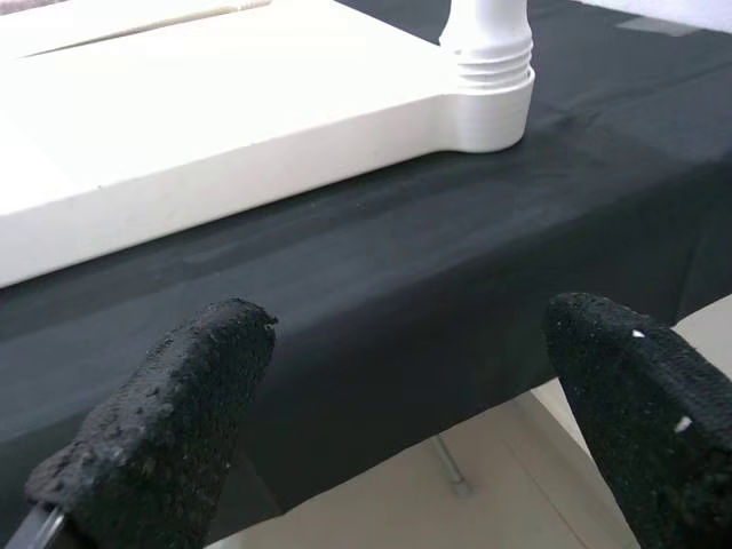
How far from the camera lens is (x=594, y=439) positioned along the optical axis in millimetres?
82

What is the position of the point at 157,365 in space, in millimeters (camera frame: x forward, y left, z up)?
(69, 31, -13)

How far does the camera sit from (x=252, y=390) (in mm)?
92

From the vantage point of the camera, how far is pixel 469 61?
0.717ft

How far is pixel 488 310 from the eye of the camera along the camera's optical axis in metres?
0.186

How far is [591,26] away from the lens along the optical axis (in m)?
0.384

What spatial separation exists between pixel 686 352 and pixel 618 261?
149mm

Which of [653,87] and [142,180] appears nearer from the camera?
[142,180]

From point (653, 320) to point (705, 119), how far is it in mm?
229

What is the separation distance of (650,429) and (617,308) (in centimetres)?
2.4

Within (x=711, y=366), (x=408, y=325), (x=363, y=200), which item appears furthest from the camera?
(x=363, y=200)

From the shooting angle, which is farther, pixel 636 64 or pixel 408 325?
pixel 636 64

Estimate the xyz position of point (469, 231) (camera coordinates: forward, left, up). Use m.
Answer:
(0.193, -0.040, 0.018)

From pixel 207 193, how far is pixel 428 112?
11.0 cm

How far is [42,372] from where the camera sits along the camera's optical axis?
16.0cm

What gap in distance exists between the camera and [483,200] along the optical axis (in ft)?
0.684

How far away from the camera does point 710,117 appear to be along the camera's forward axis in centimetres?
24.7

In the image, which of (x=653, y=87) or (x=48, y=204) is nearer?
(x=48, y=204)

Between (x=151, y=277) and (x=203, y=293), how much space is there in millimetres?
27

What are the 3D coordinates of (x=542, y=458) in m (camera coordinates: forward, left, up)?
(0.808, -0.297, -0.316)

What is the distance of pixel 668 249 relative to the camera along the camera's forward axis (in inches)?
8.45

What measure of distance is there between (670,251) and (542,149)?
0.251 feet

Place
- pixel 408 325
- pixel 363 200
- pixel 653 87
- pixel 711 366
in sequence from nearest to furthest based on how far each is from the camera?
1. pixel 711 366
2. pixel 408 325
3. pixel 363 200
4. pixel 653 87
